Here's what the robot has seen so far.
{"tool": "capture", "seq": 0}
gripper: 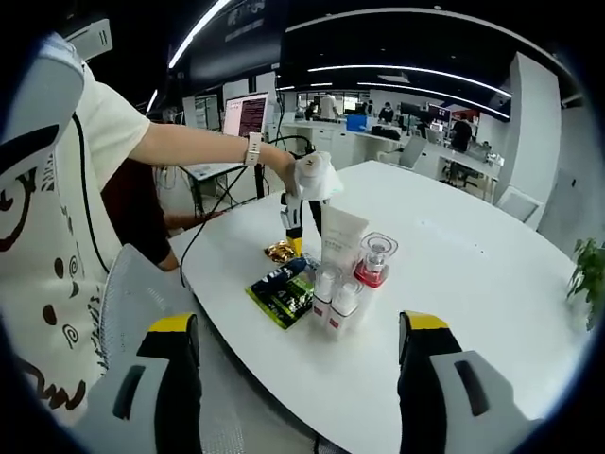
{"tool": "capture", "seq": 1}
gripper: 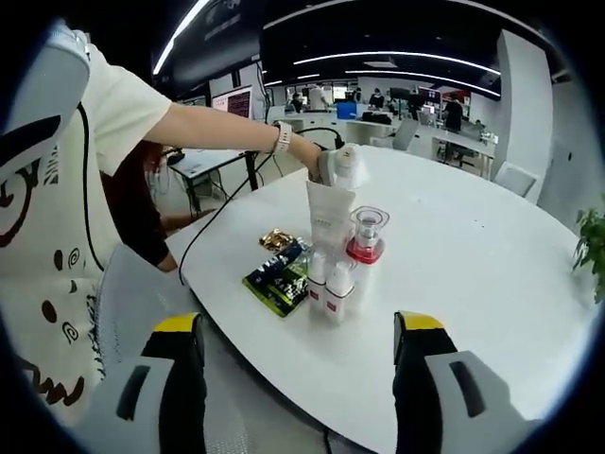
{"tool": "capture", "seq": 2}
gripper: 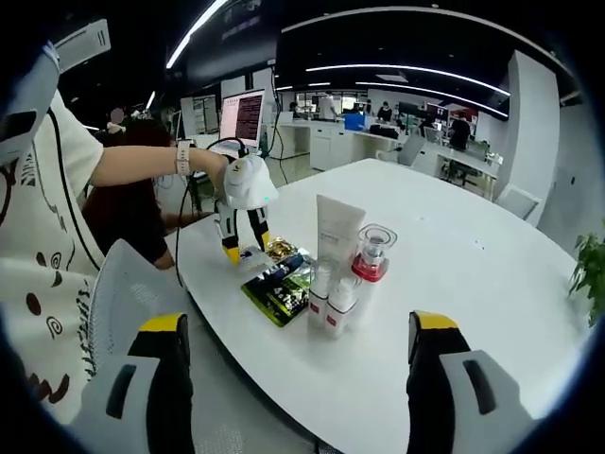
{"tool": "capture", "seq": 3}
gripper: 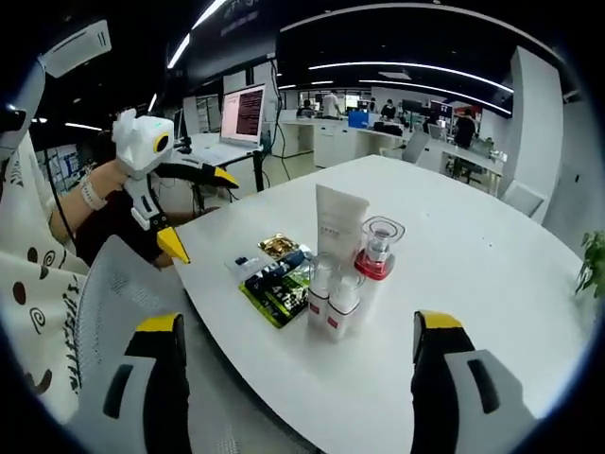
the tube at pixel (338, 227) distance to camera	0.202 m.
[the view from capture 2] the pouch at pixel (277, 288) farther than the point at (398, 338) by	0.093 m.
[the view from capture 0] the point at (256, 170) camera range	0.881 m.
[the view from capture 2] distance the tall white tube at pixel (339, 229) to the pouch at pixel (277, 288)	0.180 m.
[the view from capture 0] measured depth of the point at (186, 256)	0.429 m.
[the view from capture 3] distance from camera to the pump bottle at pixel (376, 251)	0.182 m.
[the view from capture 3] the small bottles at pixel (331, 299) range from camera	0.201 m.
